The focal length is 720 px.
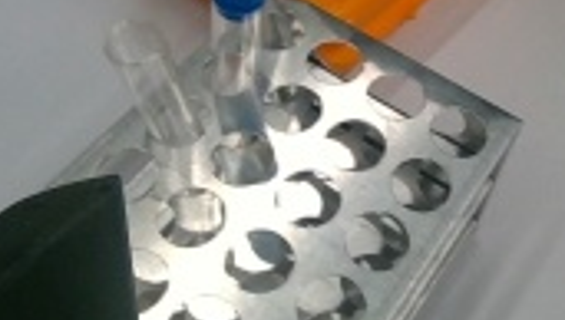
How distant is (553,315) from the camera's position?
0.26m

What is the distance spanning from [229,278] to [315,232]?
1.03 inches

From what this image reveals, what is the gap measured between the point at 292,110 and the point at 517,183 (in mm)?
120

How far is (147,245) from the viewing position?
0.666 ft

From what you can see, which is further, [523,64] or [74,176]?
[523,64]

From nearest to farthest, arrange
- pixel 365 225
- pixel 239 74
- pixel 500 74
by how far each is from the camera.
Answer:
pixel 365 225 → pixel 239 74 → pixel 500 74

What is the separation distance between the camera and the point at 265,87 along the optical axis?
0.23 m

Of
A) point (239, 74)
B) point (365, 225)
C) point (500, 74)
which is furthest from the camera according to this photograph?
point (500, 74)

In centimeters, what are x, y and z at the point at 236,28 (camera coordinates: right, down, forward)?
(-1.2, -3.7, 20.5)

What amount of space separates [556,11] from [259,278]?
23.1 centimetres

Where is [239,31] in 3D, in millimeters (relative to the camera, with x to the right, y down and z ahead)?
(-11, -36, 207)

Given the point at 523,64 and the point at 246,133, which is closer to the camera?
the point at 246,133

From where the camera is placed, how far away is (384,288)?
194 mm

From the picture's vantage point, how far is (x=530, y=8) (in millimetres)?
346

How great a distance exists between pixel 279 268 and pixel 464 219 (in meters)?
0.06

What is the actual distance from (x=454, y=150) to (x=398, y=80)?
1.25 inches

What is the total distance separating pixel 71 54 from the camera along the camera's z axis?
0.33 m

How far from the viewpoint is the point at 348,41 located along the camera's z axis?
0.24m

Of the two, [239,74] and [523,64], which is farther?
[523,64]

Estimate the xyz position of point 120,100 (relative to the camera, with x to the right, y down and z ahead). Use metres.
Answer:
(-0.066, -0.025, 0.320)

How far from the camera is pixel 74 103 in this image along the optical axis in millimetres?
320

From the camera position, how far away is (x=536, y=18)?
34.3 centimetres

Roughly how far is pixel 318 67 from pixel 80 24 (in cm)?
14.9
